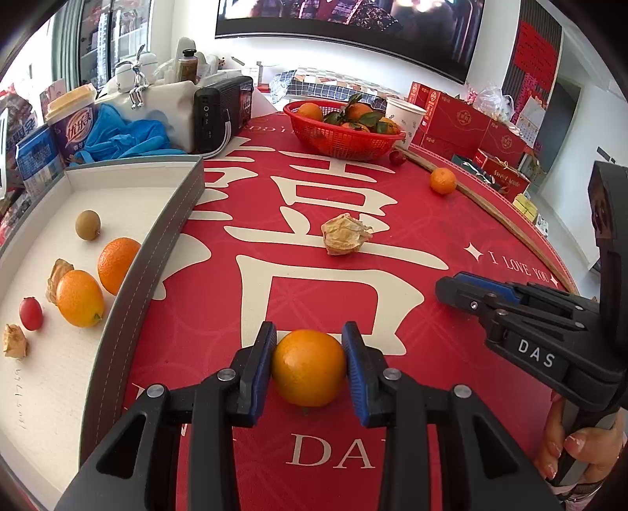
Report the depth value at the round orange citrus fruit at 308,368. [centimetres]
Roughly 9.1cm.

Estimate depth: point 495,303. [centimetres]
Roughly 10.0cm.

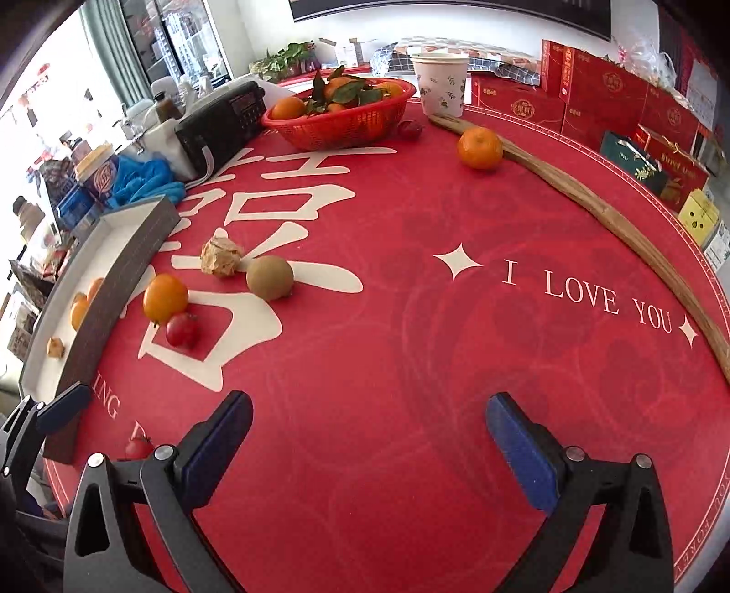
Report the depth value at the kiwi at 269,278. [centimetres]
Roughly 14.6cm.

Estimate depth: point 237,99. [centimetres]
Roughly 27.0cm.

